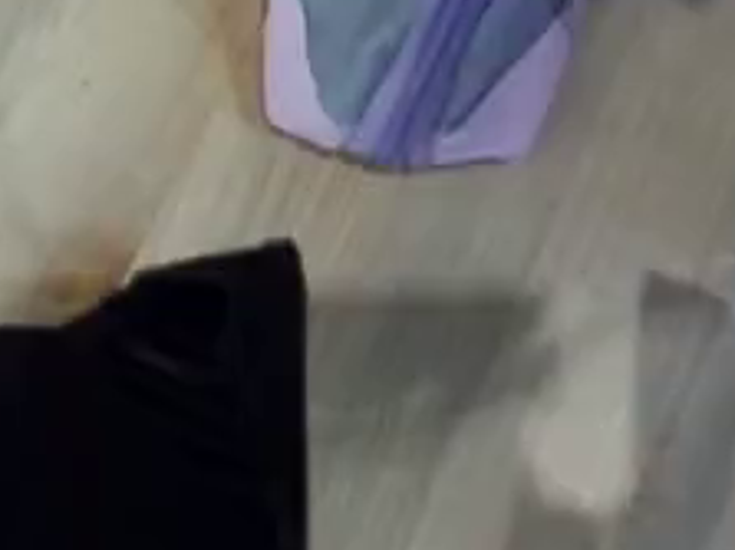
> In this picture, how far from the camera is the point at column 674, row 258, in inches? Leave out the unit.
12.4
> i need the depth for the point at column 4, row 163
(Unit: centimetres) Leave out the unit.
29.6
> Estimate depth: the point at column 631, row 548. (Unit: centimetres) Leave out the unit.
30.5
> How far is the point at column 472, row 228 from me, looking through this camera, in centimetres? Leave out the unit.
30.9
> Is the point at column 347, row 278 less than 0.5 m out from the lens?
Yes
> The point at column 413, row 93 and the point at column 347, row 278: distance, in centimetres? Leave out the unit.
6.2
